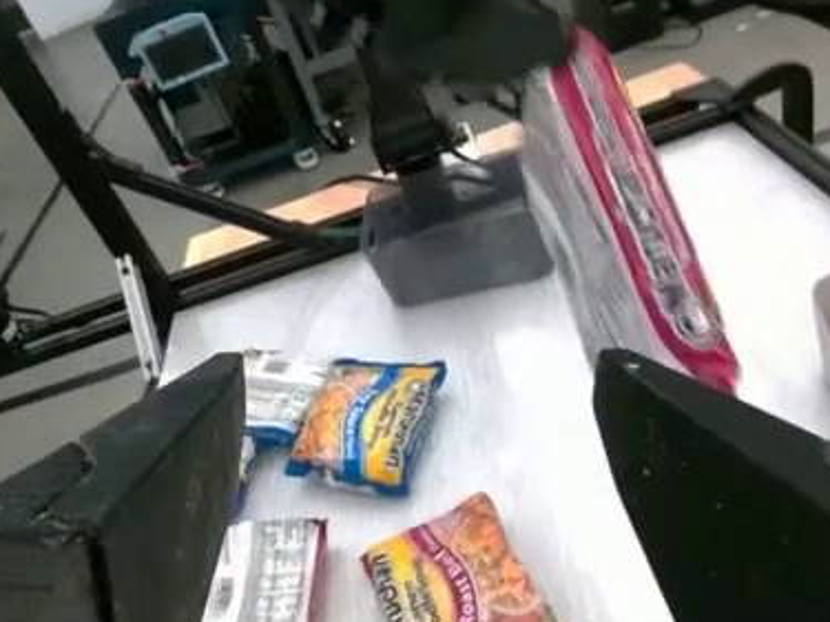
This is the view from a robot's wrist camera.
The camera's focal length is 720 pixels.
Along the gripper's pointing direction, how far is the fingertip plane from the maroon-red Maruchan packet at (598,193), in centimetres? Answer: 13.7
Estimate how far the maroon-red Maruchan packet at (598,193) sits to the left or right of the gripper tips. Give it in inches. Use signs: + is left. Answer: -2.9
